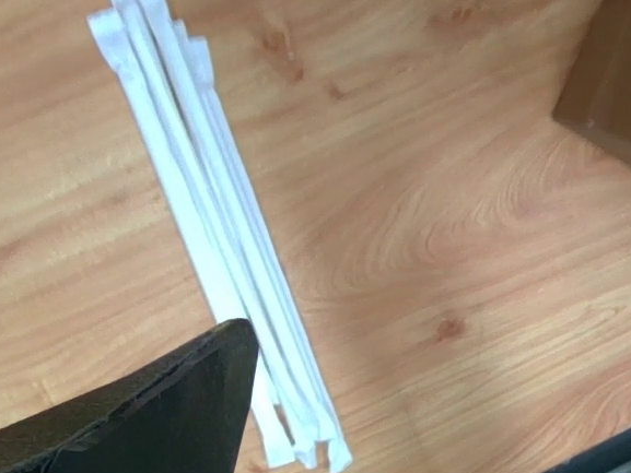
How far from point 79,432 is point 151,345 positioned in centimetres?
29.3

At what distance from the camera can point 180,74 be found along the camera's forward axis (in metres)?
0.34

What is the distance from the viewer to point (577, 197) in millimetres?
374

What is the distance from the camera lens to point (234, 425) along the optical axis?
141 millimetres

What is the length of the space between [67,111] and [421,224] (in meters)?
0.17

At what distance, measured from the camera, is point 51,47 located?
0.34 meters

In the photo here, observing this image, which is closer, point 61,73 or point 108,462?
point 108,462

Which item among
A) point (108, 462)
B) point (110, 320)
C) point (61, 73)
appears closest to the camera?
point (108, 462)

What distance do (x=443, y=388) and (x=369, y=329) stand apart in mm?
58

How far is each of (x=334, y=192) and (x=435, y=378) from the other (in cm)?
12.2

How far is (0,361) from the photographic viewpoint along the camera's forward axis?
37.7cm

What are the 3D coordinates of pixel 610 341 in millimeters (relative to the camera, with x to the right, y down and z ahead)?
(176, 63, 399)

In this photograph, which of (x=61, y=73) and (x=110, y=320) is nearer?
(x=61, y=73)

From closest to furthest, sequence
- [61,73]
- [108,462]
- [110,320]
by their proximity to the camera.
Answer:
1. [108,462]
2. [61,73]
3. [110,320]

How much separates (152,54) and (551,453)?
0.31 m

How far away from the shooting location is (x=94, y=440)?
0.09 m

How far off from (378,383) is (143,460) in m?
0.30

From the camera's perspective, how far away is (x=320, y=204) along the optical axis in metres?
0.37

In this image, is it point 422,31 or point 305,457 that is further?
point 305,457

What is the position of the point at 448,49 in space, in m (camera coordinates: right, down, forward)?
(0.067, -0.093, 0.351)

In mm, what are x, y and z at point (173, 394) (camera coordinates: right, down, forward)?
(-21, 24, 112)

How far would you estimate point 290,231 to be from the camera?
1.212ft

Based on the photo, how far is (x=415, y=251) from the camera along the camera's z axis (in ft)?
1.24
